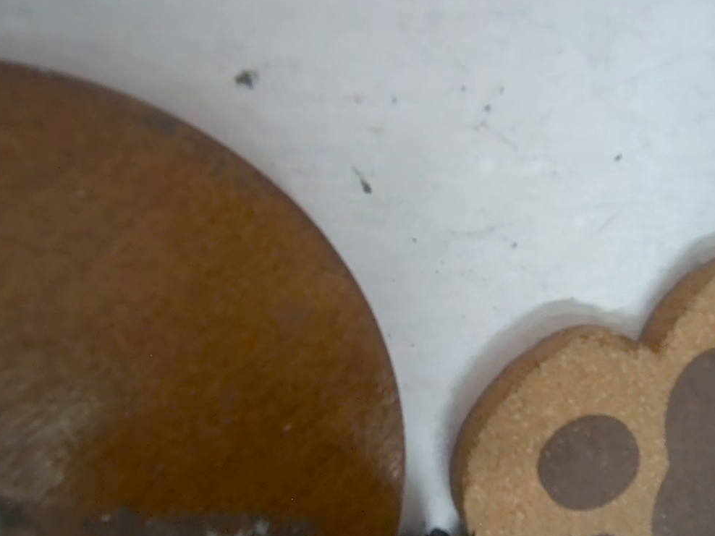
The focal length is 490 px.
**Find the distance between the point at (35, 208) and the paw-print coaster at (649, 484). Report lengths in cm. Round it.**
12 centimetres

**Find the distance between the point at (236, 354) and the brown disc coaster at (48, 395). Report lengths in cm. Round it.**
2 centimetres

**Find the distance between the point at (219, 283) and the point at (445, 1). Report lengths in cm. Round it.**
6 centimetres

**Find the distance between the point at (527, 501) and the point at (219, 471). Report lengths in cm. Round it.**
6 centimetres

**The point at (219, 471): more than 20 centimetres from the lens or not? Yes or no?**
no

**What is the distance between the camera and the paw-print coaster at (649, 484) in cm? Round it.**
10 centimetres

